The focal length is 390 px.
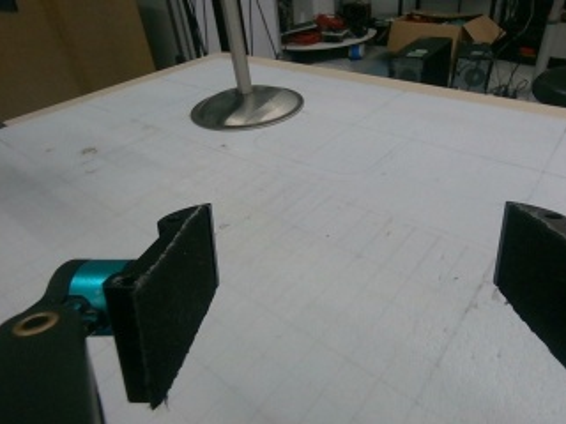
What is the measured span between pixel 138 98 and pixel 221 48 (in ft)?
3.503

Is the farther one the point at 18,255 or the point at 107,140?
the point at 107,140

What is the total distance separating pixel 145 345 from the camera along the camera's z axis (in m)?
0.068

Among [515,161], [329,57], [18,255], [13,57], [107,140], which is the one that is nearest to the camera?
[18,255]

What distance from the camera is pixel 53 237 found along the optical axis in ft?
1.060

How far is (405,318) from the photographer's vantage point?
0.216 meters

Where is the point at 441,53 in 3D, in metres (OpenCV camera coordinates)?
(0.758, -0.757, 1.770)

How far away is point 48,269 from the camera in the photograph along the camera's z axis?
0.292 m

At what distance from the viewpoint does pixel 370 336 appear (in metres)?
0.210

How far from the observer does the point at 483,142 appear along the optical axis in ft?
1.214

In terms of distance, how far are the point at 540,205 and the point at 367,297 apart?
0.166 meters

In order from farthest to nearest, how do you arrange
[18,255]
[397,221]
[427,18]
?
[427,18]
[18,255]
[397,221]

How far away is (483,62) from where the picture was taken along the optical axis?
1.630 metres

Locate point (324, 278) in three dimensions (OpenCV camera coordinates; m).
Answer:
(0.028, 0.043, 0.250)

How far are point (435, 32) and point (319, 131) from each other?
2369 mm

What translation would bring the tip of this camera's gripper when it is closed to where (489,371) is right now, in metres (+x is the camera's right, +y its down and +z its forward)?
(0.085, 0.074, 0.072)

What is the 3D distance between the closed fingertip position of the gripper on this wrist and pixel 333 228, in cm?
18.0

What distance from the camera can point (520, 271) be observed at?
0.286ft

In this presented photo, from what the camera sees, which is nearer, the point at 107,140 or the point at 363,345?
the point at 363,345

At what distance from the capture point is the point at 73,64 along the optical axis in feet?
5.527

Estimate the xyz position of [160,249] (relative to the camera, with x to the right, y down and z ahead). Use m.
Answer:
(-0.024, 0.008, 0.079)

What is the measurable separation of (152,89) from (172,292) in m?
0.604

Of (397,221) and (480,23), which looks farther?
(480,23)

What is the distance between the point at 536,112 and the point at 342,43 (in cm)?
267.1

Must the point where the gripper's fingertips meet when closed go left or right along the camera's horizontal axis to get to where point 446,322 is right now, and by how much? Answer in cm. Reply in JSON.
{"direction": "right", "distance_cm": 7.4}

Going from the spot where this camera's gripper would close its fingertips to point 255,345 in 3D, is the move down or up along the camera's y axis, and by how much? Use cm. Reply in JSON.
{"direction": "down", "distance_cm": 6.8}

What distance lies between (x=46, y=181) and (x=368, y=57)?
2.881 meters
